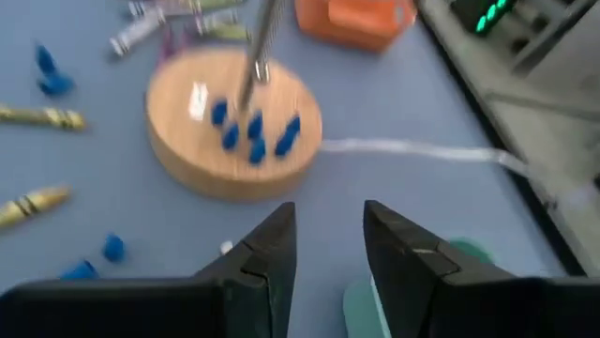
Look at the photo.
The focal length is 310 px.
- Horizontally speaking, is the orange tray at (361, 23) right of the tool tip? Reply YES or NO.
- YES
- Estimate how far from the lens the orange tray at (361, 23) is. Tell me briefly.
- 388 millimeters or so.
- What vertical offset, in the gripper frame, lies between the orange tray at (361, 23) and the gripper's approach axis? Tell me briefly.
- 90 millimeters up.
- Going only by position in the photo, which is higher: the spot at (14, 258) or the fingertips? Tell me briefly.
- In the photo, the fingertips appear higher than the spot at (14, 258).
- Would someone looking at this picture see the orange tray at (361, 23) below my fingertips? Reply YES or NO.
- NO.
